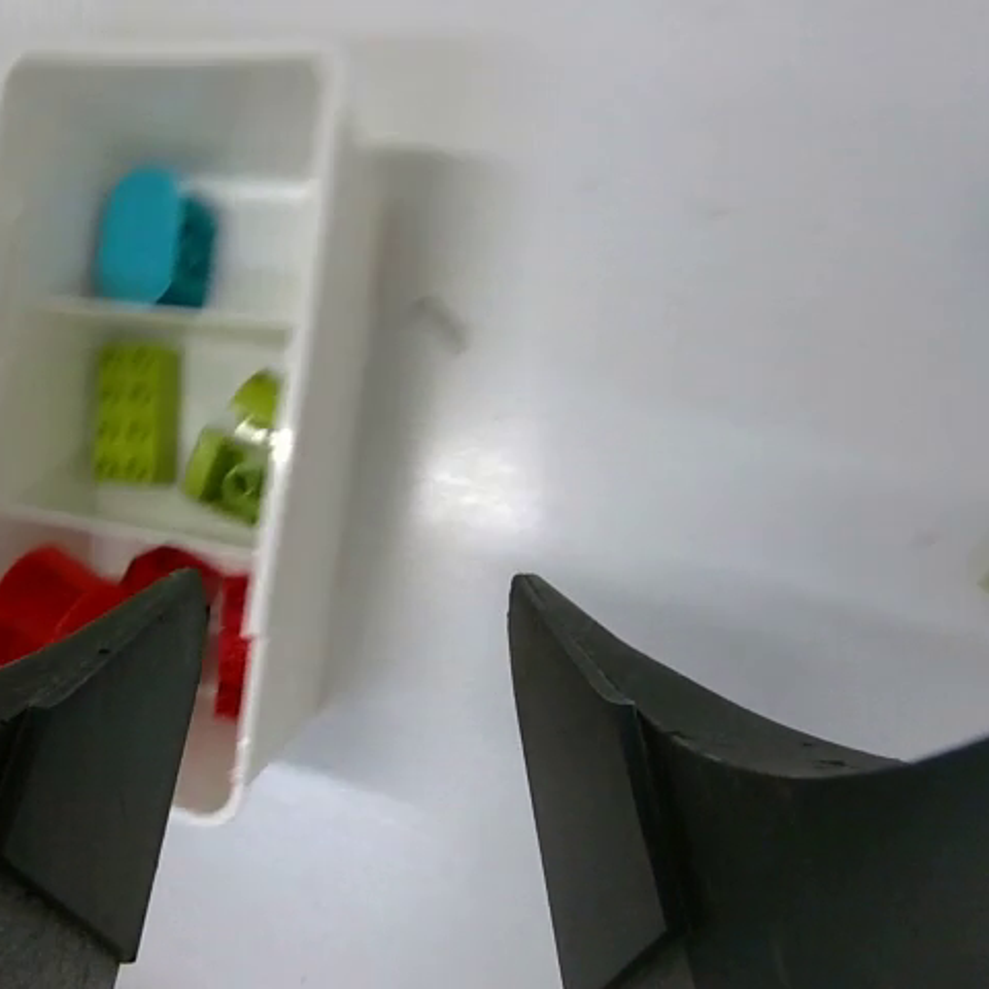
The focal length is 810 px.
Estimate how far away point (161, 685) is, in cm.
12.2
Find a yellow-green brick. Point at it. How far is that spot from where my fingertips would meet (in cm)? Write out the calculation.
Where the fingertips would meet: at (353, 592), depth ≈ 14.9 cm
Yellow-green brick: at (134, 444), depth ≈ 36.0 cm
Ahead = object depth − fingertip depth = 36.0 − 14.9 = 21.1 cm
Right of the fingertips ≈ -10.6 cm
Down from the fingertips ≈ -3.9 cm
Total distance = √(ahead² + right² + down²) = √(21.1² + (-10.6)² + (-3.9)²) = 23.9 cm
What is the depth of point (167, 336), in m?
0.373
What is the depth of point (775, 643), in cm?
31.1
